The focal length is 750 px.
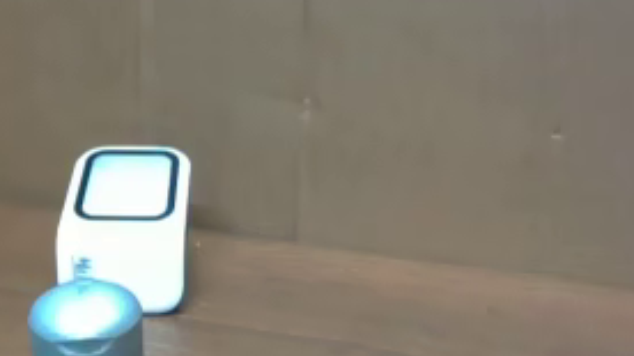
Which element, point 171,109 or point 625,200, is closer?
point 625,200

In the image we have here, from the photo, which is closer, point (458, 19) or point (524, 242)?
point (458, 19)

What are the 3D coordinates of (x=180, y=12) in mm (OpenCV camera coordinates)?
(-114, -135, 622)

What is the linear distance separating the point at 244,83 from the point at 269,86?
22mm

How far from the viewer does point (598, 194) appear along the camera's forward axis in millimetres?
592

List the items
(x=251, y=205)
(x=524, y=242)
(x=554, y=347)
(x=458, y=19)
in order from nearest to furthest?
1. (x=554, y=347)
2. (x=458, y=19)
3. (x=524, y=242)
4. (x=251, y=205)

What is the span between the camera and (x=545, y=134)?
0.587m

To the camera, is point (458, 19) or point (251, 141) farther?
point (251, 141)

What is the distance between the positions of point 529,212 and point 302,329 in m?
0.215

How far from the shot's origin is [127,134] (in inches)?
26.24

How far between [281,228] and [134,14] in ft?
0.725

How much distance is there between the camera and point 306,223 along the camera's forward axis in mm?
654

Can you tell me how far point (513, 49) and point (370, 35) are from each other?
10.4 centimetres

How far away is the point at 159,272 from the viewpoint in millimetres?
505

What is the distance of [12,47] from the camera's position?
67.0 centimetres

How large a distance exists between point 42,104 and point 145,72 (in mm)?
114

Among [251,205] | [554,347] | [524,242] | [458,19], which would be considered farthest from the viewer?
[251,205]

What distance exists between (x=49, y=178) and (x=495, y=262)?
417 millimetres

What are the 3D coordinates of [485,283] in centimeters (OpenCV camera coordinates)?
(13.1, 8.4, 59.9)

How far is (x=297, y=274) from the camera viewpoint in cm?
59.2

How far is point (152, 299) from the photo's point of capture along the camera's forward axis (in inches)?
19.99

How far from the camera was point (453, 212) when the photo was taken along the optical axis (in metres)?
0.622

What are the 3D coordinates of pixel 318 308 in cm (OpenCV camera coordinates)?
(0.0, 9.5, 53.9)
